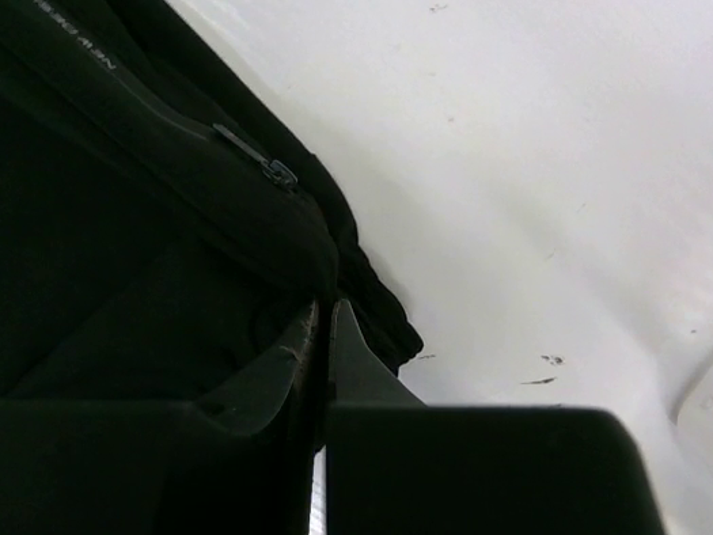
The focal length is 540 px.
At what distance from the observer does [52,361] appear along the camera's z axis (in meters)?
0.18

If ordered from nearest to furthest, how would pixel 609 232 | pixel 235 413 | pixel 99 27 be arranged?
pixel 235 413 < pixel 99 27 < pixel 609 232

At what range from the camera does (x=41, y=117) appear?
164mm

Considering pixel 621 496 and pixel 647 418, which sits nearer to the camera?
pixel 621 496

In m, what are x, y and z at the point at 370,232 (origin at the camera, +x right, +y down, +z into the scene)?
(0.005, -0.014, 0.211)

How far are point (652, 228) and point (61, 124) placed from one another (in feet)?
0.79

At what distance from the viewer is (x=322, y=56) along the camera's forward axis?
0.639 ft

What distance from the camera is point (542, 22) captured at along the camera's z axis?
8.29 inches

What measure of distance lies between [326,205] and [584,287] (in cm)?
12.2

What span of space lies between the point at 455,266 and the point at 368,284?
0.128 feet

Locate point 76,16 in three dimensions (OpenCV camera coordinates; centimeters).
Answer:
(-8.8, -7.9, 16.1)

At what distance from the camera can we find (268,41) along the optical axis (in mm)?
190

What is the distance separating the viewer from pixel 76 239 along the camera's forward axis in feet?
0.58

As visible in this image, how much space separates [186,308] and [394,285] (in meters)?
0.08

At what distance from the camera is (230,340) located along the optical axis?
19.2 centimetres

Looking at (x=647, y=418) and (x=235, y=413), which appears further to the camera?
(x=647, y=418)

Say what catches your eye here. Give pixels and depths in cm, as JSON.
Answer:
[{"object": "shorts", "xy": [106, 193], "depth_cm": 17.5}]

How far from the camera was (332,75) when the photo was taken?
19.7cm
